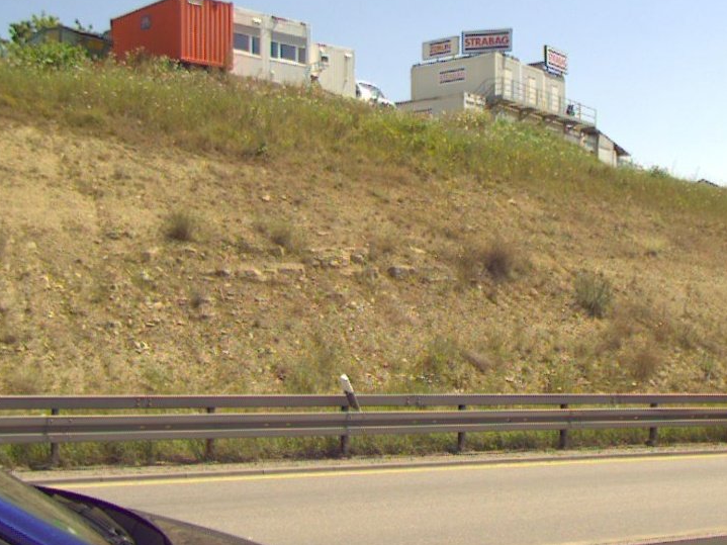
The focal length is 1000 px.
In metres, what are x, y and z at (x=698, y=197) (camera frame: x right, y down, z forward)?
(11.77, -2.50, 35.20)

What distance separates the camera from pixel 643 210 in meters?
32.7

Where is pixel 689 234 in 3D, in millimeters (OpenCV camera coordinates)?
(10518, -1181, 32215)

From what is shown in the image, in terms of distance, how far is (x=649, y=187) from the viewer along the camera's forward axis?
34.6 m

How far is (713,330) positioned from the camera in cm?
2611

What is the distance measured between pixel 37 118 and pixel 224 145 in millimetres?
4603

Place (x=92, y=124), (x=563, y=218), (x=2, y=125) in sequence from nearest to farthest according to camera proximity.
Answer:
(x=2, y=125)
(x=92, y=124)
(x=563, y=218)

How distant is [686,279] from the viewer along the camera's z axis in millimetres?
28603

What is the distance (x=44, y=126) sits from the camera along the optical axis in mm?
24134

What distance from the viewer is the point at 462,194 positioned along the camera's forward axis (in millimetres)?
28713

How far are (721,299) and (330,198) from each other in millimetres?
11596

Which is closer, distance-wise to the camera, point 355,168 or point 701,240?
point 355,168

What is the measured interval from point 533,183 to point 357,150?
6.23 metres

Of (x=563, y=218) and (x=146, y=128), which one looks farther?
(x=563, y=218)

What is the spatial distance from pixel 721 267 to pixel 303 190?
13.6 metres

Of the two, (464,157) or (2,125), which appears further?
(464,157)

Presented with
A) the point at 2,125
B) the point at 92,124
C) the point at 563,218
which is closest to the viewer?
the point at 2,125

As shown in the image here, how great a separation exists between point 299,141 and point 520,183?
23.9ft

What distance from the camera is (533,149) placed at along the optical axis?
109 ft

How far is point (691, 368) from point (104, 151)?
1478cm

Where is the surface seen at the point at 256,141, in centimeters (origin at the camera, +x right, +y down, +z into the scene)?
(-282, -330, 2661)

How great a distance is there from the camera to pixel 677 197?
34571mm

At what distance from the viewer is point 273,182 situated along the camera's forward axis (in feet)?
83.1
